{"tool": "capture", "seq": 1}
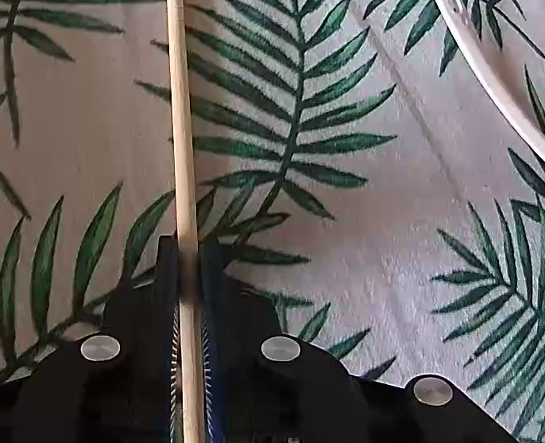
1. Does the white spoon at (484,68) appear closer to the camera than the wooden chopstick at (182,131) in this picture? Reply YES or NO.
NO
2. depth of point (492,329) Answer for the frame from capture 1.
14.6 cm
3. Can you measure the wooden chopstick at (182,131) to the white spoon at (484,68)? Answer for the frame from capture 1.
11.6 cm
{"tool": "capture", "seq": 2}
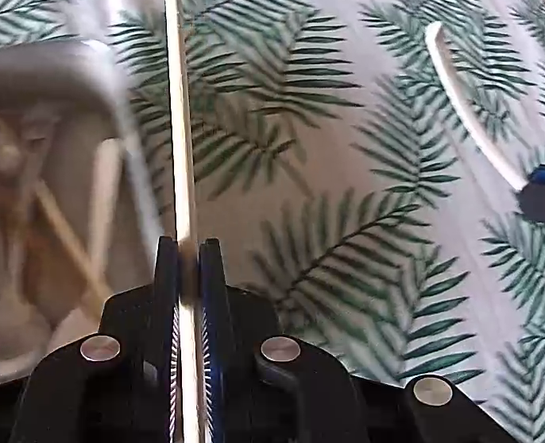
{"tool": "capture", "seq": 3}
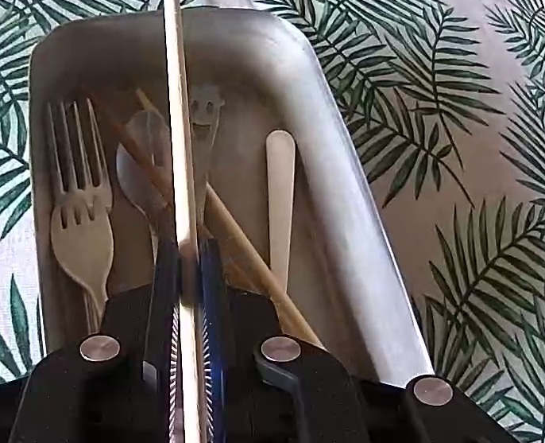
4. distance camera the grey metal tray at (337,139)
19.7 cm
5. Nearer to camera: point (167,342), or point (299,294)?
Point (167,342)
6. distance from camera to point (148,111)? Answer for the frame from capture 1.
14.0 cm
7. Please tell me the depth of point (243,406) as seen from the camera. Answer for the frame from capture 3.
7.8 cm
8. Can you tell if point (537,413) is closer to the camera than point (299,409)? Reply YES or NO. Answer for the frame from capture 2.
NO
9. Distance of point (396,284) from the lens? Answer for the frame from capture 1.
14.4 cm
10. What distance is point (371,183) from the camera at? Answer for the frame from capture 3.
25.5 cm
